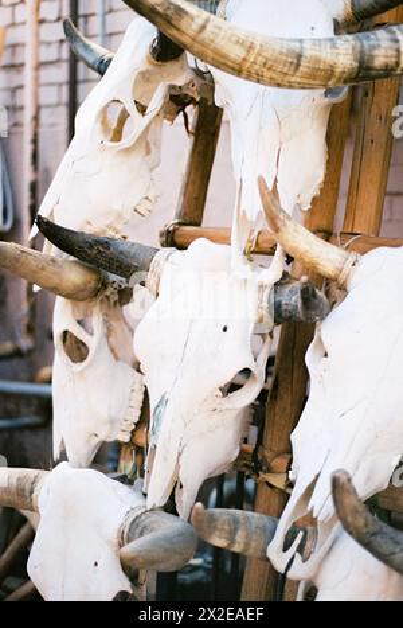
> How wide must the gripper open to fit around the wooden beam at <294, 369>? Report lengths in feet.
roughly 0.2 feet
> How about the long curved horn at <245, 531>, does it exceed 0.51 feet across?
no
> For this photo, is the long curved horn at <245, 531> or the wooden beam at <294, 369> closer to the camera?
the long curved horn
